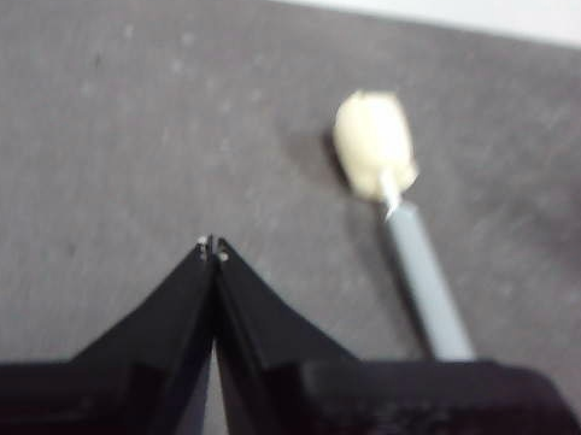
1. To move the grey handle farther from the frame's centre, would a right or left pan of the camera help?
left
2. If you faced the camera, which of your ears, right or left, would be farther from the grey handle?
right
